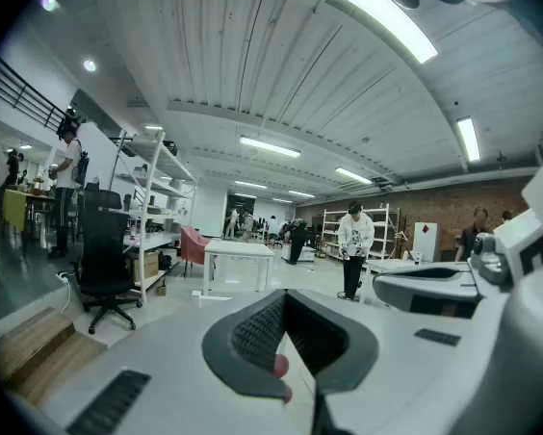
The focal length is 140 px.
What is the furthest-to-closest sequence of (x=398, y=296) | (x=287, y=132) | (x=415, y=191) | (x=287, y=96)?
1. (x=415, y=191)
2. (x=287, y=132)
3. (x=287, y=96)
4. (x=398, y=296)

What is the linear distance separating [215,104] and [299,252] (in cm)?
393.9

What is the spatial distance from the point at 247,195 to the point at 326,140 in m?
3.768

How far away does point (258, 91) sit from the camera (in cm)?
173.7

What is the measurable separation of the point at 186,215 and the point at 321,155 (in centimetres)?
356.3

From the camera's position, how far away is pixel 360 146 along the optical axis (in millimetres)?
2511

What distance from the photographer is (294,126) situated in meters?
2.425

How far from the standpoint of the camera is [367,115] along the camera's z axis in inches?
67.67

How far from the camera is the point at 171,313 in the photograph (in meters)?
1.304

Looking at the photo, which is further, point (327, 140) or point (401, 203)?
point (401, 203)

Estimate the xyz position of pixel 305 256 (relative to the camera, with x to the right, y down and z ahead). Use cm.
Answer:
(107.5, 124.6, 443.3)

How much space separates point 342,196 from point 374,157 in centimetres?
253.5

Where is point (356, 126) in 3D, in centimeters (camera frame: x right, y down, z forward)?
(145.4, -158.8, 201.7)

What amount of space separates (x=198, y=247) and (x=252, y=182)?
377.6 cm

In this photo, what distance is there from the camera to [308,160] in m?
3.677

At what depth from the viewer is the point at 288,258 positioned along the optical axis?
438.9 centimetres

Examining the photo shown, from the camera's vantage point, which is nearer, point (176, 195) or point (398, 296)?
point (398, 296)

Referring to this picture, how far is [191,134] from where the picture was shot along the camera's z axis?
305.3cm

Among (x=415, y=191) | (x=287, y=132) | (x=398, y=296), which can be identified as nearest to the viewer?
(x=398, y=296)

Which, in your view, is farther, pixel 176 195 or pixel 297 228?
pixel 297 228

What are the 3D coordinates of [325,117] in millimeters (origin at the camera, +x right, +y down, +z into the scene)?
(885, -1672, 2031)

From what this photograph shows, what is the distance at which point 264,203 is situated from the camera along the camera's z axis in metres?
5.757

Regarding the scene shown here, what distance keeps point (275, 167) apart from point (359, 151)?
2.472 metres
